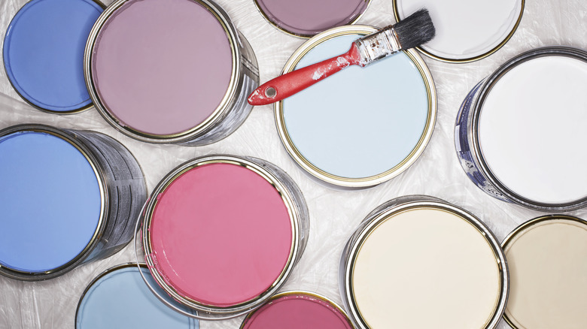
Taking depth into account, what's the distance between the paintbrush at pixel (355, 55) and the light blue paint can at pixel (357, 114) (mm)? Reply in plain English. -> About 61 millimetres, straight-line.
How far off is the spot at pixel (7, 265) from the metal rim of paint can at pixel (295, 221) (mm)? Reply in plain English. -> Roughly 326 millimetres in a straight line.
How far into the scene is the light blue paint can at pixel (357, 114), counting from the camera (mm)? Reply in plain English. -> The depth is 516 millimetres.
